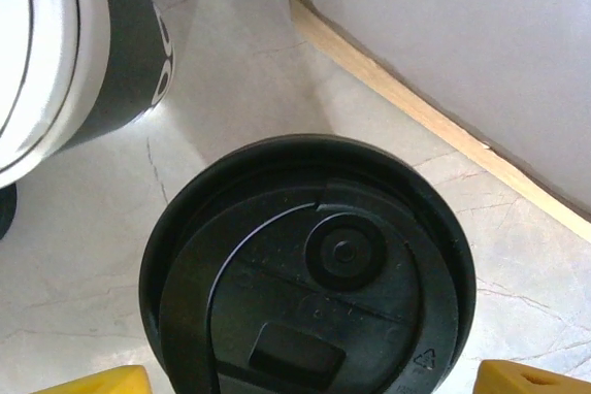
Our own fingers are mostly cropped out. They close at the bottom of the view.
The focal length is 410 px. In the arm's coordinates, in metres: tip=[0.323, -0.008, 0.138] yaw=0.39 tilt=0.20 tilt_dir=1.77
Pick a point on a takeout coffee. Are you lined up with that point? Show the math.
Takeout coffee: at (307, 295)
Going straight down, the gripper lands at: (310, 372)
Error right in the picture ≈ 0.000 m
Error up in the picture ≈ 0.021 m
Picture right, in the arm's axes = (cos(yaw), sin(yaw)) = (cos(0.39), sin(0.39)) = (0.925, 0.380)
Picture up, in the arm's axes = (-sin(yaw), cos(yaw)) = (-0.380, 0.925)
Move = error right * picture right + error up * picture up = 0.000 * (0.925, 0.380) + 0.021 * (-0.380, 0.925) = (-0.008, 0.019) m
Target = tip + move = (0.323, -0.008) + (-0.008, 0.019) = (0.315, 0.011) m
Distance to move = sqrt((-0.008)^2 + 0.019^2) = 0.021 m
Lined up (within 0.02 m)? 0.021 >= 0.02, so no
